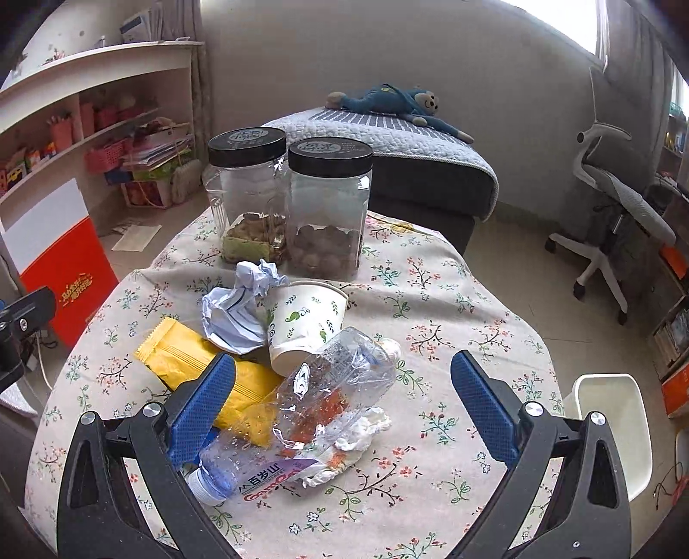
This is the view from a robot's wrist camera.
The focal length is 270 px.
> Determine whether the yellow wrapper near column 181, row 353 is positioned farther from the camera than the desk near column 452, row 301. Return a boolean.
False
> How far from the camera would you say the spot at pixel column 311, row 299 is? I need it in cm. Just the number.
24.1
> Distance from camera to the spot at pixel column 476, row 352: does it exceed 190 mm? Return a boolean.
True
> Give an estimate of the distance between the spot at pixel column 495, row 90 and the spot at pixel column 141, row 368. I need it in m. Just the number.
1.357
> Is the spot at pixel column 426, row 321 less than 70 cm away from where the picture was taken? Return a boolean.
True
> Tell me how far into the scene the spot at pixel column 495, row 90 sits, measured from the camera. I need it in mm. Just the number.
771
